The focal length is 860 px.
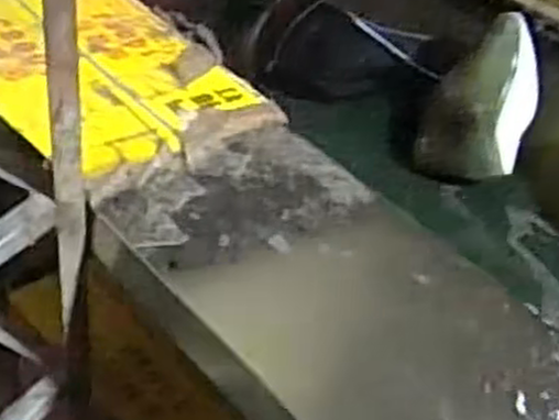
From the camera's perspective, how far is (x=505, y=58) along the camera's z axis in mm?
841

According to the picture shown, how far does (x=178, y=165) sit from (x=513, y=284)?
0.970ft

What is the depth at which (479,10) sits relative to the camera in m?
1.138

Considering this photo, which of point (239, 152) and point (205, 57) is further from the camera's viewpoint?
point (205, 57)

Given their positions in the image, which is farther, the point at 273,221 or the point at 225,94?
the point at 225,94

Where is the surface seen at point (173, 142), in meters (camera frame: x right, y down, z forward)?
(-0.091, -0.058, 0.737)

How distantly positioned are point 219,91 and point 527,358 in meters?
0.382

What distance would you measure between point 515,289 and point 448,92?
22.4 cm

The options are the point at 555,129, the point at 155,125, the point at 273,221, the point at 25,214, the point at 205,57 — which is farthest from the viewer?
the point at 555,129

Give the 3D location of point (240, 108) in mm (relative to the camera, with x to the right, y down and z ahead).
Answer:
(-37, -95, 805)

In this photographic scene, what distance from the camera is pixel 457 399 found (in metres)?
0.564

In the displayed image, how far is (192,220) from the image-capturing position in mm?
671

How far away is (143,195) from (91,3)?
0.327 metres

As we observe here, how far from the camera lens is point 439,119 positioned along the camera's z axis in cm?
82.3

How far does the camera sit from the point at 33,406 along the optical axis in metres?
0.731

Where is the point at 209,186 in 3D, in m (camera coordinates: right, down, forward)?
(-0.059, -0.020, 0.724)

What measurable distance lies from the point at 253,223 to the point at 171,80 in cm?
21.3

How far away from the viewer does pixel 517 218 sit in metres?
0.814

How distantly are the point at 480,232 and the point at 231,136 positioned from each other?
0.766 feet

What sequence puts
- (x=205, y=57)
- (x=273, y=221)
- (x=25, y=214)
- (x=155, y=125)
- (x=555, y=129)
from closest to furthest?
1. (x=25, y=214)
2. (x=273, y=221)
3. (x=155, y=125)
4. (x=205, y=57)
5. (x=555, y=129)

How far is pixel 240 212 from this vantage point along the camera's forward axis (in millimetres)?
682

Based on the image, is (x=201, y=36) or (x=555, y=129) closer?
(x=201, y=36)

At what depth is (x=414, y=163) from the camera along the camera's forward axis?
2.702 ft
